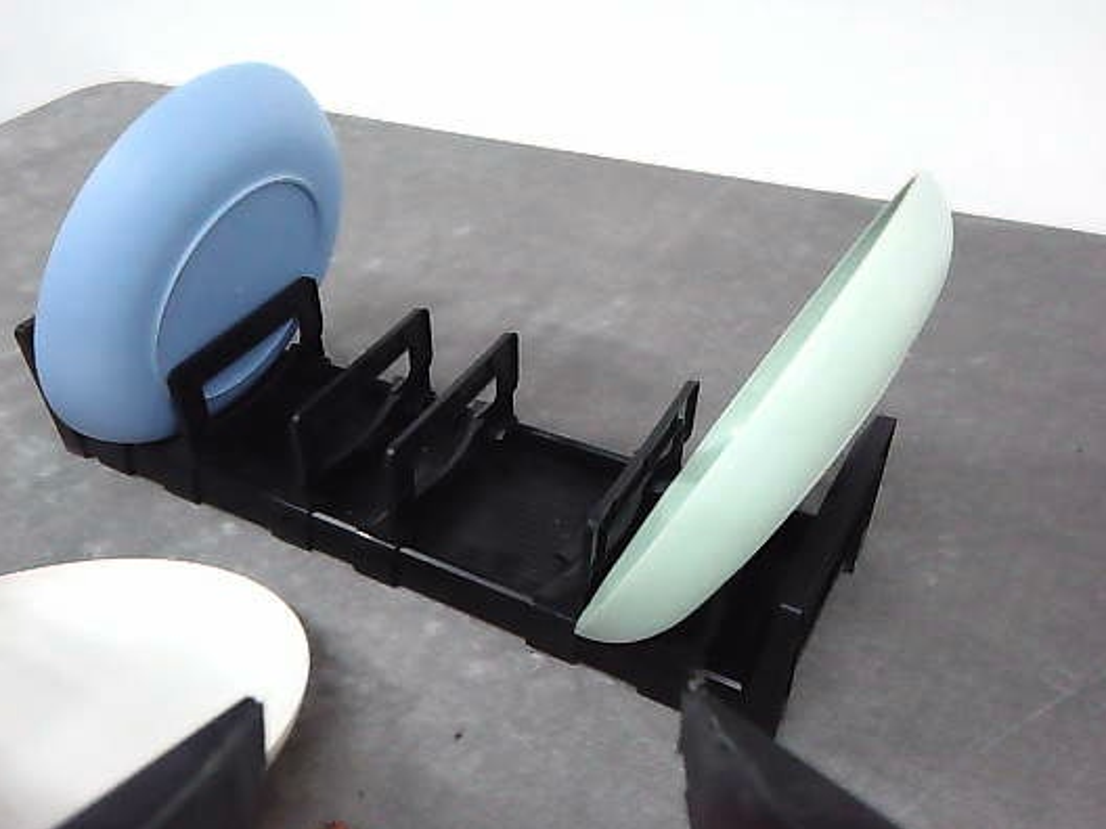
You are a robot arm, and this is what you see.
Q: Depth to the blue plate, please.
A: 0.394 m.
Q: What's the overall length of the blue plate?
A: 0.178 m.
